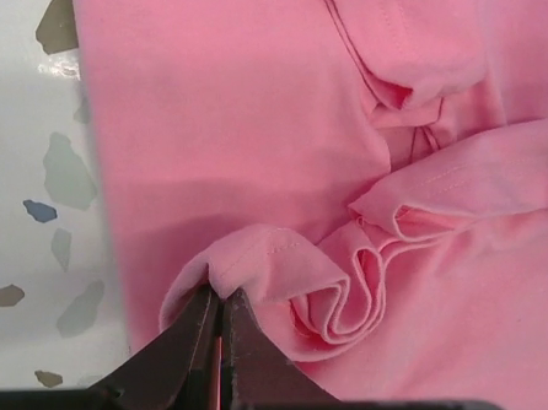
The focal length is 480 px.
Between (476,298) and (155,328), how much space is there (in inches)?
5.86

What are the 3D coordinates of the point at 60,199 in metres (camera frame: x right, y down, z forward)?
(-0.073, -0.002, 0.161)

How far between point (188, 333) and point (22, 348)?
3.83 inches

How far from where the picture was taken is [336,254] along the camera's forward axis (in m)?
0.172

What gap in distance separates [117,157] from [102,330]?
0.065m

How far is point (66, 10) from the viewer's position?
0.151 meters

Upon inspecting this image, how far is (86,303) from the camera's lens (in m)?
0.170

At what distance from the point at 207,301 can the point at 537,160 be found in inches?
5.79

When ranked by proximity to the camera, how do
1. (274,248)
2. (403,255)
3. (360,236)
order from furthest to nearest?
(403,255) → (360,236) → (274,248)

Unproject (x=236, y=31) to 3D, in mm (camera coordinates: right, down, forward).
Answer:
(-13, -61, 169)

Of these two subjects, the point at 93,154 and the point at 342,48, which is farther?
the point at 342,48

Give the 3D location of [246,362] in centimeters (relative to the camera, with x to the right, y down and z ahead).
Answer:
(-0.5, 2.9, 8.6)

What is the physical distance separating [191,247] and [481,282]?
14.0cm

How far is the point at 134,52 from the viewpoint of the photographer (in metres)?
0.158

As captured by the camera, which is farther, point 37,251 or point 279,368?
point 37,251

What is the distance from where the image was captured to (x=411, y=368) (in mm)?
216

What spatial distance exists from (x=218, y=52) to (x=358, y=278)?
93 millimetres

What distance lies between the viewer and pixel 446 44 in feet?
0.622

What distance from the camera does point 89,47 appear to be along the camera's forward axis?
0.153 m

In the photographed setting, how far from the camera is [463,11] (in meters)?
0.190

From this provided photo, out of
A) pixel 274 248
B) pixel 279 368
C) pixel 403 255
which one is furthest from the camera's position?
pixel 403 255

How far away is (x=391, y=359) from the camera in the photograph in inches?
8.01

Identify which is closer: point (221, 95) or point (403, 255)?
point (221, 95)
